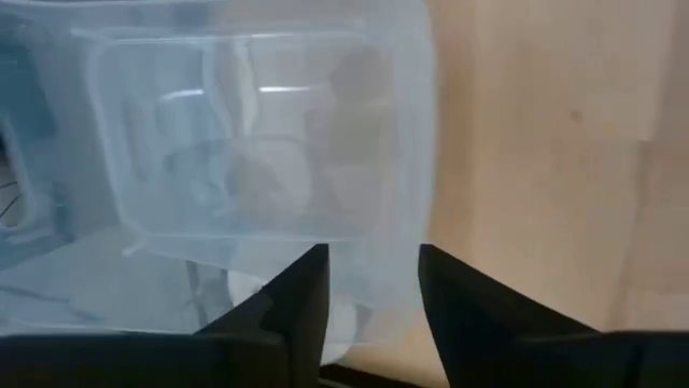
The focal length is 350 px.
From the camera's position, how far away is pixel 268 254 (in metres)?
0.281

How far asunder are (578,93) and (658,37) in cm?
4.1

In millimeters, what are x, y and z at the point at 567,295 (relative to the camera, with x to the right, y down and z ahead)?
(147, 66, 231)

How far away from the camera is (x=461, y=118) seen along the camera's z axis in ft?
0.745

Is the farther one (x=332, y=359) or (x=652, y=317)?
(x=332, y=359)

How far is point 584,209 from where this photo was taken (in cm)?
21.3

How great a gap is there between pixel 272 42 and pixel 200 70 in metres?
0.055

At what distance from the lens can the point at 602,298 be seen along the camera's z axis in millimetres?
223

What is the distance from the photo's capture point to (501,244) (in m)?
0.240

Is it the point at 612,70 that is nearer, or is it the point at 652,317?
the point at 612,70

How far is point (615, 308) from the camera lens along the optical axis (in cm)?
22.2

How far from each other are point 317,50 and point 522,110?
144mm

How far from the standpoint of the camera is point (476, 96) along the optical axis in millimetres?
220

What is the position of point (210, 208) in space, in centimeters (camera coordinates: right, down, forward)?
(-11.0, 0.9, 27.8)

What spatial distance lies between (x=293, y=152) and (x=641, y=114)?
216mm

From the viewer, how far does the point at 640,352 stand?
36 millimetres

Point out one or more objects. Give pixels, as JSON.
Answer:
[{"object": "clear basket", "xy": [259, 141]}]
